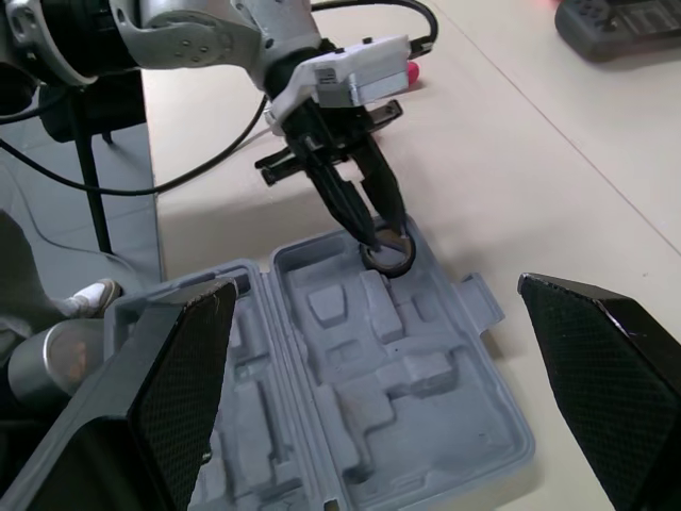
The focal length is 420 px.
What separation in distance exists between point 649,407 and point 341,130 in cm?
23.5

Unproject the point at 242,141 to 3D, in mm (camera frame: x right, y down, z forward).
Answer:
(-105, -118, 431)

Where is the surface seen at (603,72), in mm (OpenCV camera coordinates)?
(287, -201, 457)

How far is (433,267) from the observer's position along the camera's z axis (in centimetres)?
31.4

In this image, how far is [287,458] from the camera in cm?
25.0

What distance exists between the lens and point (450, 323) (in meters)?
0.292

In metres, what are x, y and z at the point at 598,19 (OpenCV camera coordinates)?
(0.276, -0.254, 0.448)

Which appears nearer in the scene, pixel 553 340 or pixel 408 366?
pixel 553 340

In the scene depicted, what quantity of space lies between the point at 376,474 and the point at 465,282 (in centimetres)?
13.8

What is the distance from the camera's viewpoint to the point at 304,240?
12.93 inches

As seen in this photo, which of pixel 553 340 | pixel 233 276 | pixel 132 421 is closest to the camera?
pixel 132 421

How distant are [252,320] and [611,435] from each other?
0.862 feet

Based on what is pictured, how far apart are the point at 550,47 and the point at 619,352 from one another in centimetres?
53.6

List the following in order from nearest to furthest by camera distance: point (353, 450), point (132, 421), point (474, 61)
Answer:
point (132, 421), point (353, 450), point (474, 61)

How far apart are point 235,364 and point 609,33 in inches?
19.54

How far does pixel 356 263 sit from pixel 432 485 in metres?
0.162

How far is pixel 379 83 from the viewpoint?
219 millimetres

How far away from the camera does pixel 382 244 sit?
0.332 meters

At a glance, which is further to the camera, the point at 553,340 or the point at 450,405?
the point at 450,405

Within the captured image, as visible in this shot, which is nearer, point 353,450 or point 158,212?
point 353,450

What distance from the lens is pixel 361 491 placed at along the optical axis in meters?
0.240

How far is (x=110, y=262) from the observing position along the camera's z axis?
1241 mm

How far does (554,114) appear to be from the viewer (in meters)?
0.425
